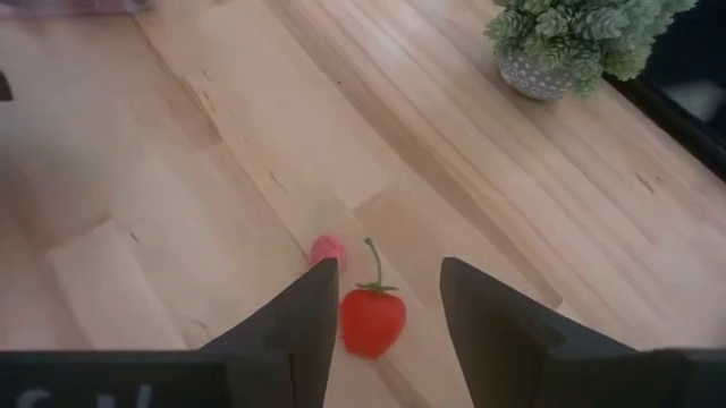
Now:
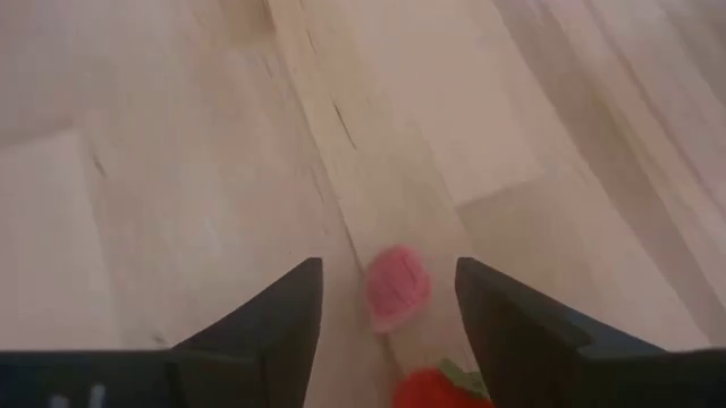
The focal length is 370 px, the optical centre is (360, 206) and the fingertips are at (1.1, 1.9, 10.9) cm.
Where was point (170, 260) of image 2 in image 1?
[194, 279]
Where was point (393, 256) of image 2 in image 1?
[321, 241]
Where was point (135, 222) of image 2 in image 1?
[166, 263]
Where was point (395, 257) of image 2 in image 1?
[323, 241]
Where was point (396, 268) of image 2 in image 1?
[325, 245]
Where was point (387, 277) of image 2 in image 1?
[321, 250]
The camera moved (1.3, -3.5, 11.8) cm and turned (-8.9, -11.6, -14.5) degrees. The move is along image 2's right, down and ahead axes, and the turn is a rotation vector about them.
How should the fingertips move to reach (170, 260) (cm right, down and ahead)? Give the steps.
In image 1: (194, 279)
Lens distortion: small
Corrected for the turn = (194, 279) rotated by (8.9, 11.6, 14.5) degrees = (273, 187)
Shift in x = 273 − 170 = 103 px
Pixels from centre = 273 − 360 = -87 px
Depth = (focal length × move right − pixels from centre × move ahead) ÷ shift = (370 × 1.3 − (-87) × 11.8) ÷ 103 = (481 − (-1026.6)) ÷ 103 = 1507.6 ÷ 103 = 14.6 cm
Right of the camera = (x − centre x) × depth ÷ focal length = (170 − 360) × 14.6 ÷ 370 = -7.5 cm
Down from the camera = (y − centre y) × depth ÷ focal length = (260 − 206) × 14.6 ÷ 370 = 2.1 cm
From the fingertips = (right, down, depth) − fingertips = (-7.5, 2.1, 14.6) − (1.1, 1.9, 10.9) = (-8.6, 0.2, 3.7) cm
If I closed now, would that point be between the fingertips? no
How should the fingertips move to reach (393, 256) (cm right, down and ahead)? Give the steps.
In image 1: (321, 241)
Lens distortion: small
Corrected for the turn = (321, 241) rotated by (8.9, 11.6, 14.5) degrees = (395, 182)
Shift in y = 182 − 256 = -74 px
Pixels from centre = 182 − 206 = -24 px
Depth = (focal length × move down − pixels from centre × move ahead) ÷ shift = (370 × (-3.5) − (-24) × 11.8) ÷ (-74) = (-1295 − (-283.2)) ÷ (-74) = -1011.8 ÷ (-74) = 13.7 cm
Right of the camera = (x − centre x) × depth ÷ focal length = (393 − 360) × 13.7 ÷ 370 = 1.2 cm
Down from the camera = (y − centre y) × depth ÷ focal length = (256 − 206) × 13.7 ÷ 370 = 1.9 cm
From the fingertips = (right, down, depth) − fingertips = (1.2, 1.9, 13.7) − (1.1, 1.9, 10.9) = (0.1, 0.0, 2.8) cm
If I closed now, would that point be between the fingertips? no
